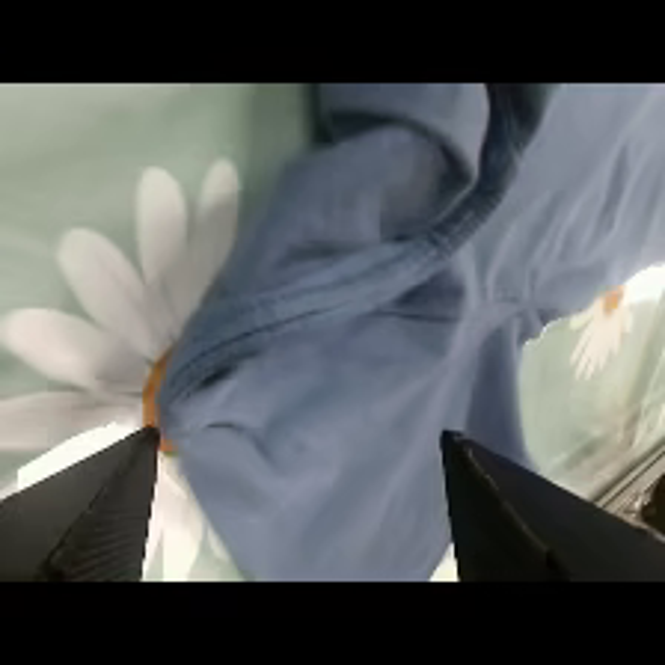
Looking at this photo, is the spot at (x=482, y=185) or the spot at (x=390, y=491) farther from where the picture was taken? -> The spot at (x=390, y=491) sits farther back.
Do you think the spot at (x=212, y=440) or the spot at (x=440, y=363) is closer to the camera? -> The spot at (x=212, y=440) is closer.
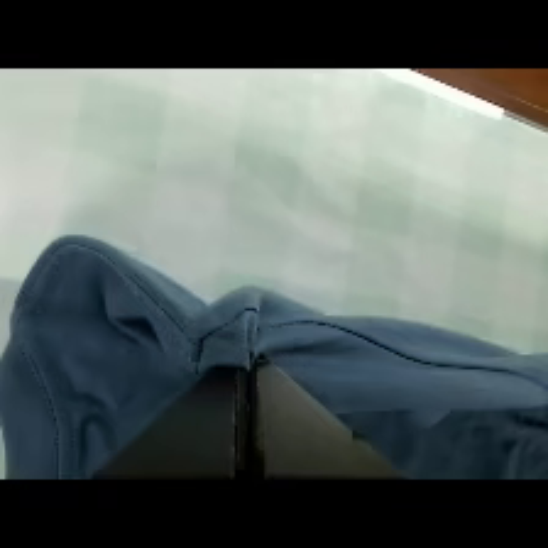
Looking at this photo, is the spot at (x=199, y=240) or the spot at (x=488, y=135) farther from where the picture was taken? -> The spot at (x=488, y=135) sits farther back.
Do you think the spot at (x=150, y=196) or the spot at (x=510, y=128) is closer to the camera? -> The spot at (x=150, y=196) is closer.
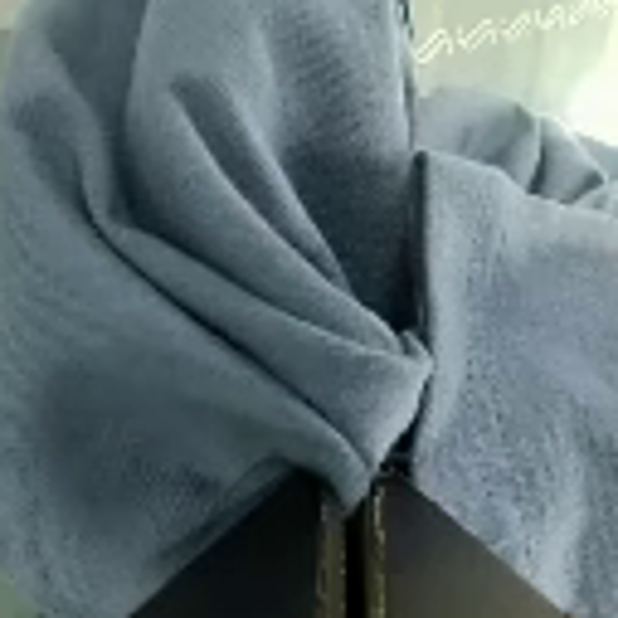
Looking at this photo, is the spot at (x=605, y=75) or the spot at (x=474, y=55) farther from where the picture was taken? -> The spot at (x=605, y=75) sits farther back.
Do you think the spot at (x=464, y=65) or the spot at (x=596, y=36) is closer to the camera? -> The spot at (x=464, y=65) is closer.
